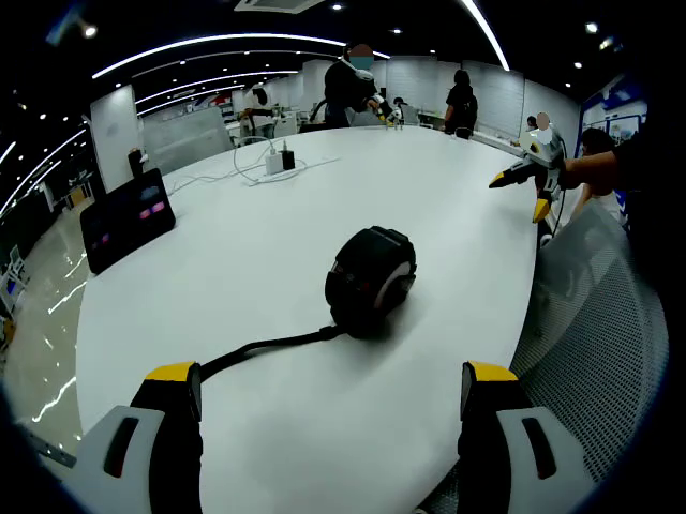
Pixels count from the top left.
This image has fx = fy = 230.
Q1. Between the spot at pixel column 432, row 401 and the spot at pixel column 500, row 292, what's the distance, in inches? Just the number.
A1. 6.8

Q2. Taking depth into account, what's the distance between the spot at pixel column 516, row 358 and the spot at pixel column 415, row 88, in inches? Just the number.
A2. 224.7

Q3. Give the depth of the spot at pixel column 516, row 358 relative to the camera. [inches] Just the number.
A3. 6.7

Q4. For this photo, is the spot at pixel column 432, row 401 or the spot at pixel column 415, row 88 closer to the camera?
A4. spot at pixel column 432, row 401

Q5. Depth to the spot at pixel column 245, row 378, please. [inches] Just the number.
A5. 6.5

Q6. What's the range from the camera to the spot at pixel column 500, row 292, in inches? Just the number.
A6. 9.2

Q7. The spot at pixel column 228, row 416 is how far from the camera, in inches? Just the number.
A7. 5.3

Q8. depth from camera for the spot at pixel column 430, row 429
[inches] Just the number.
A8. 5.0

